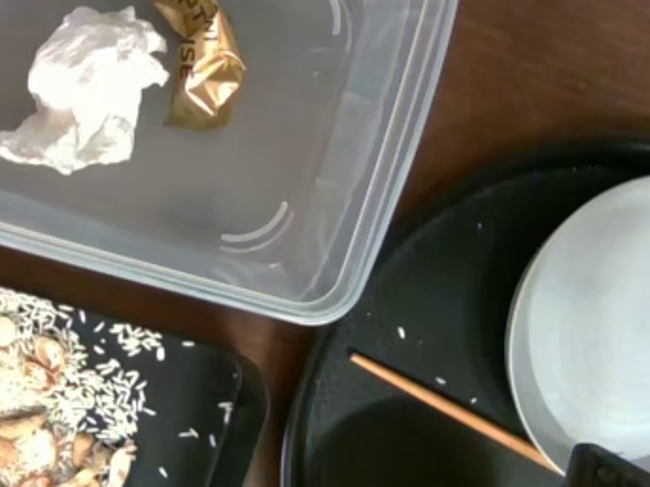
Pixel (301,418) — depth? 332 mm
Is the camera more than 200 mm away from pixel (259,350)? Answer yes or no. yes
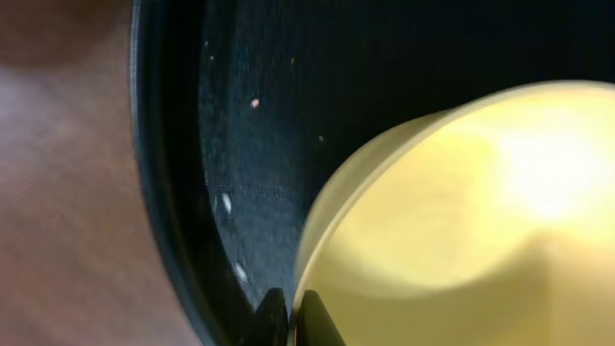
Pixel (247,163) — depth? 139 mm
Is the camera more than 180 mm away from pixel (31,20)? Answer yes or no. no
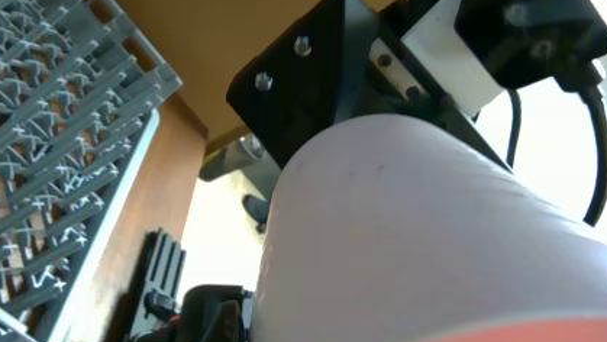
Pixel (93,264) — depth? 503 mm
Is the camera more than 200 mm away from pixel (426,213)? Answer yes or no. no
